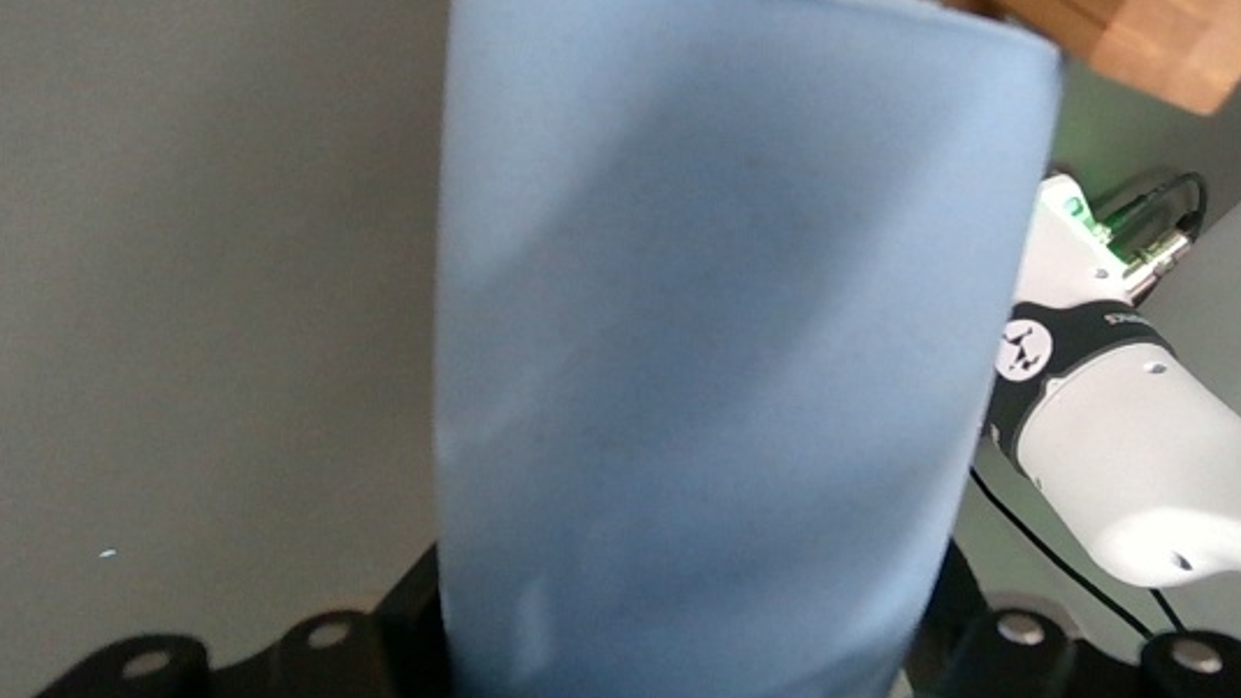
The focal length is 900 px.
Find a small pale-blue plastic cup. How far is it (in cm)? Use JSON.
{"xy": [727, 365], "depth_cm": 8.9}
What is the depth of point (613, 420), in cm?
9.2
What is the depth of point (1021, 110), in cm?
9.1
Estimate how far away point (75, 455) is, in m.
0.47
